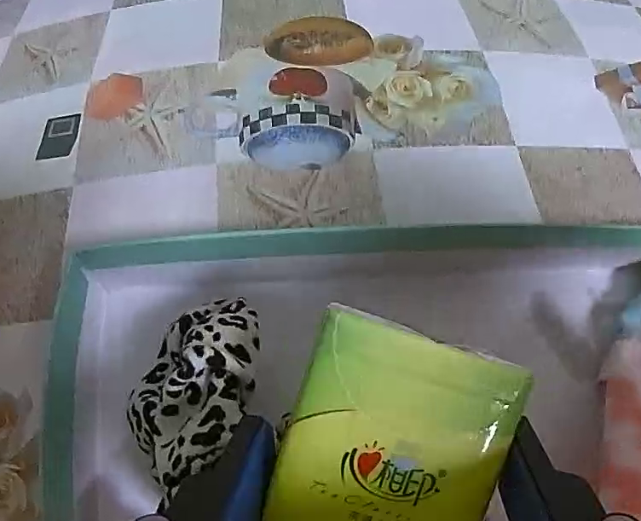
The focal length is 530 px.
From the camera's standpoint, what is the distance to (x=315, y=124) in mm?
223

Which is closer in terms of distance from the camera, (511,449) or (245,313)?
(511,449)

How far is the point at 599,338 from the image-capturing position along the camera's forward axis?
0.589ft

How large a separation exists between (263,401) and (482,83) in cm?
17.9

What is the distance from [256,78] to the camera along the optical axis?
0.235m

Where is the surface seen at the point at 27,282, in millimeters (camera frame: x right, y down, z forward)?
(-121, 7, 191)

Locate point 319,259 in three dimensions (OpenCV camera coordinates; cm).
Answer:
(0.0, 0.0, 17.9)

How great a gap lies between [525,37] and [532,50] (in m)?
0.012

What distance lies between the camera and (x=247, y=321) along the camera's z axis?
150mm

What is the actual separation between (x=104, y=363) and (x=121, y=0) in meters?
0.215

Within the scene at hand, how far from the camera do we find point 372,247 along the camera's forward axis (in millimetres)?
175

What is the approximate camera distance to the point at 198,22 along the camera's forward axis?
0.254 metres

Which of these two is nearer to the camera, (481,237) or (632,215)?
(481,237)

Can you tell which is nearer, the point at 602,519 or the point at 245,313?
the point at 602,519

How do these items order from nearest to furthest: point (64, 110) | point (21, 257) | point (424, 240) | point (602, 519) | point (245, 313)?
1. point (602, 519)
2. point (245, 313)
3. point (424, 240)
4. point (21, 257)
5. point (64, 110)

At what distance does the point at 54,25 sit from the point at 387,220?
231 millimetres

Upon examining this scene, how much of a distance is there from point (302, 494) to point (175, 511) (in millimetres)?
28

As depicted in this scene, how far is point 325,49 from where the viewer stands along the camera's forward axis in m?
0.244

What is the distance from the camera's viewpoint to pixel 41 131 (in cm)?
22.4

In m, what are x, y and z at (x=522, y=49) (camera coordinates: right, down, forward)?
(0.105, -0.115, 0.250)

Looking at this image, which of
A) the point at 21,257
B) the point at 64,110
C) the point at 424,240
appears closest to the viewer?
the point at 424,240

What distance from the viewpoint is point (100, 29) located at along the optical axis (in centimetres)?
25.5

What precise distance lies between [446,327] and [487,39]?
16.5 centimetres
